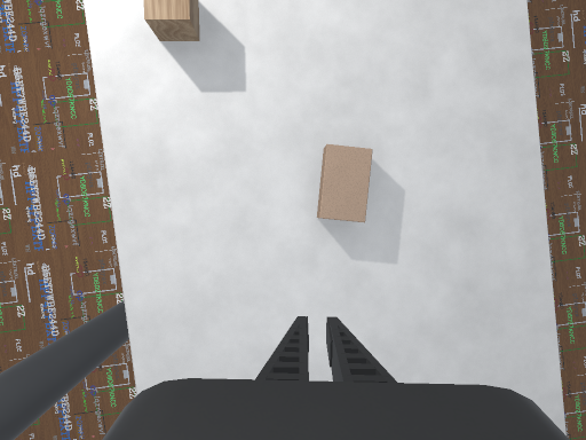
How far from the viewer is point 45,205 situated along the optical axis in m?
1.196

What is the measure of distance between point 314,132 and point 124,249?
253 millimetres

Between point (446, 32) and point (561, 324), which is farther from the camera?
point (561, 324)

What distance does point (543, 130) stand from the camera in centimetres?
127.0

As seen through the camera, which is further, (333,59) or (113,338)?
(113,338)

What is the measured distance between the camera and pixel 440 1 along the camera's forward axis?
39.2 cm

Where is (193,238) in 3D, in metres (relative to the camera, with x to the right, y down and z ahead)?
(-0.113, 0.022, 0.387)

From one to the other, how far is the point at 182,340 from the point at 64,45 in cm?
127.8

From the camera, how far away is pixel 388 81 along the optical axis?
392 mm

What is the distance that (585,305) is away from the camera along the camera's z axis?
1298 mm

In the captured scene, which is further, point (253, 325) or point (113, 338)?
point (113, 338)

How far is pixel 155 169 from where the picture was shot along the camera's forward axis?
1.256ft

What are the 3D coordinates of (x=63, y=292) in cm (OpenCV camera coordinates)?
(-81.6, 25.9, 120.8)

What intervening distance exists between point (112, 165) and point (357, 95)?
28.9 cm

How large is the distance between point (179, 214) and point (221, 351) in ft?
0.539

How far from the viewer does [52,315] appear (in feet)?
3.965

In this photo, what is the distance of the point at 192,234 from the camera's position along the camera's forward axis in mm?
387

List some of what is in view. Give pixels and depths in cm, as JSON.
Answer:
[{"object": "box", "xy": [345, 183], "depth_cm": 36.5}, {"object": "block", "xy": [173, 20], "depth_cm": 33.7}]
